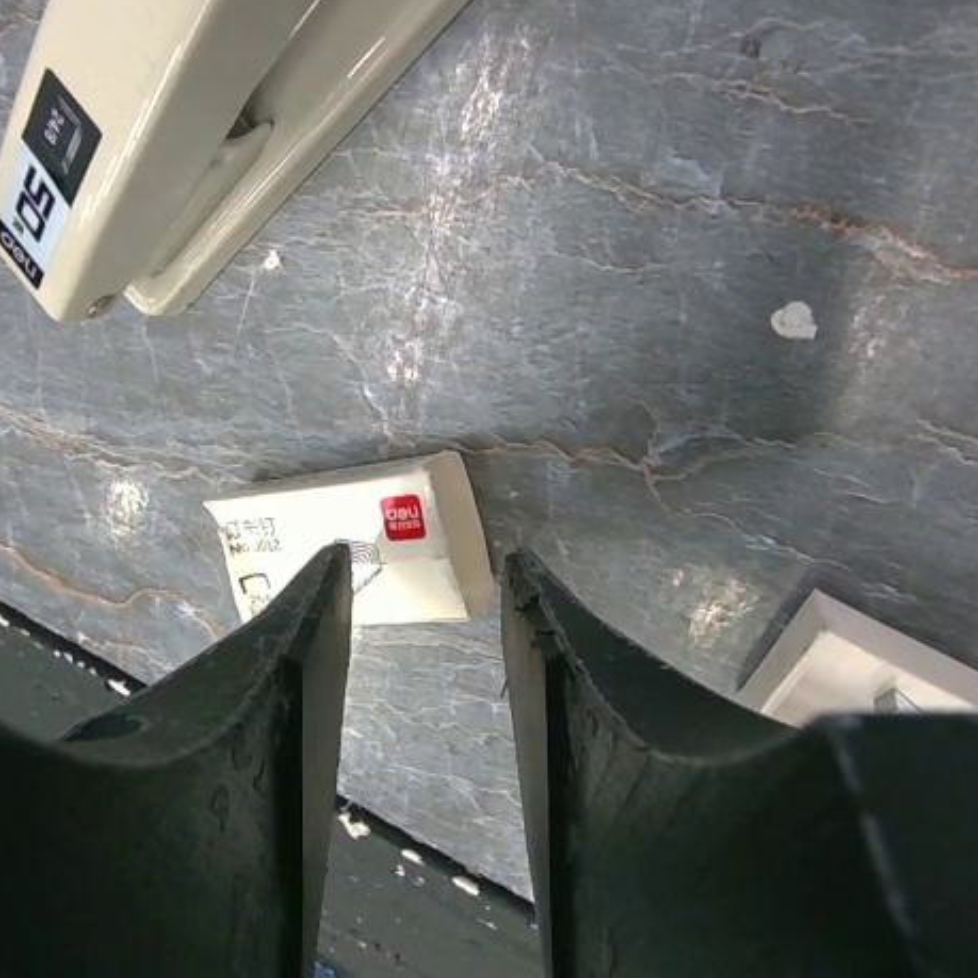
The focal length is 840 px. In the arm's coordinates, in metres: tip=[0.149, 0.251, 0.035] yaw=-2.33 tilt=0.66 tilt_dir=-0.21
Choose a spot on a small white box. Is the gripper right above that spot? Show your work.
Small white box: at (408, 520)
Spot straight below the gripper: (441, 548)
Error right in the picture ≈ -0.007 m
Error up in the picture ≈ 0.004 m
Picture right, in the arm's axes = (cos(yaw), sin(yaw)) = (cos(-2.33), sin(-2.33)) = (-0.688, -0.725)
Picture up, in the arm's axes = (-sin(yaw), cos(yaw)) = (0.725, -0.688)
Move = error right · picture right + error up · picture up = -0.007 · (-0.688, -0.725) + 0.004 · (0.725, -0.688) = (0.008, 0.002) m
Target = tip + move = (0.149, 0.251) + (0.008, 0.002) = (0.157, 0.253) m
Distance to move = √(0.008² + 0.002²) = 0.008 m
Lined up (within 0.02 m)? 0.008 < 0.02, so yes
